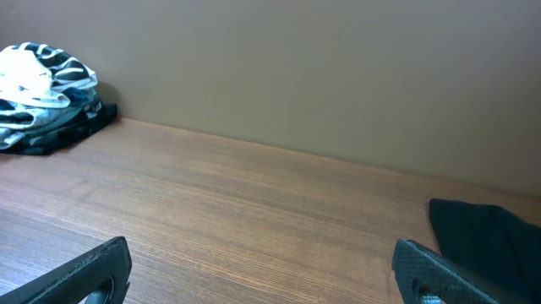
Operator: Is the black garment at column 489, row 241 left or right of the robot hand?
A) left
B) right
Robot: B) right
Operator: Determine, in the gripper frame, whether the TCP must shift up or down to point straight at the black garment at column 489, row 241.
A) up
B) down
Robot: B) down
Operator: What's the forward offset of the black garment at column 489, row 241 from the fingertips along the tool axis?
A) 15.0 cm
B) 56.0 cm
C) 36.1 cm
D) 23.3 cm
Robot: D) 23.3 cm
